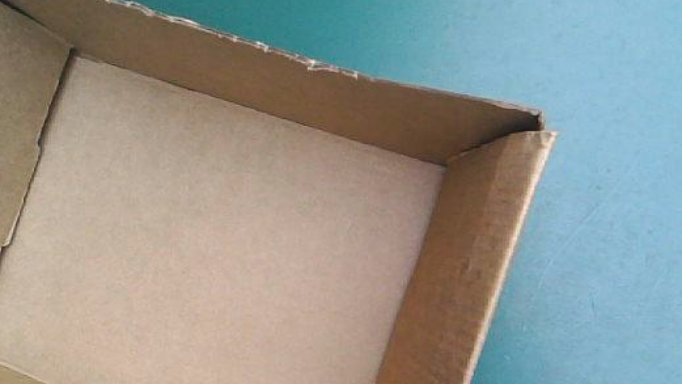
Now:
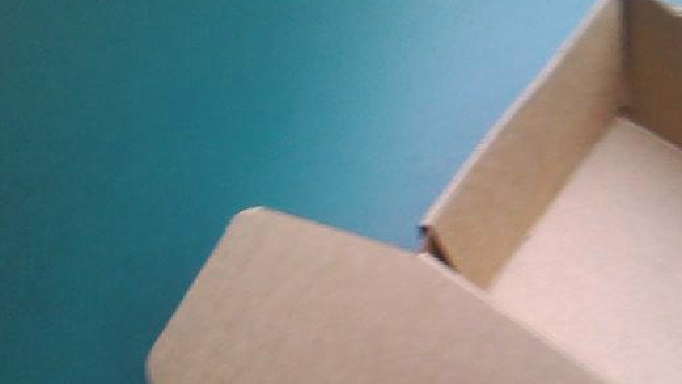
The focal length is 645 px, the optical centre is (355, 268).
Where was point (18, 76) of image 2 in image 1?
out of view
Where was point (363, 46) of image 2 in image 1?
out of view
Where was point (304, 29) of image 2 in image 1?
out of view
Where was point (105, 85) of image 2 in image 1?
out of view
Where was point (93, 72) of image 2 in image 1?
out of view
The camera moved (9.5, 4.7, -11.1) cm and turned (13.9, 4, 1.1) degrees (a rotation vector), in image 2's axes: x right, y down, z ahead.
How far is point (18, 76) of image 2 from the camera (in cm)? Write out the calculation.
In image 1: out of view, so can't triangulate
Estimated depth ≈ 50.2 cm
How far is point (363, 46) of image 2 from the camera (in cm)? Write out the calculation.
In image 1: out of view, so can't triangulate
Estimated depth ≈ 48.2 cm
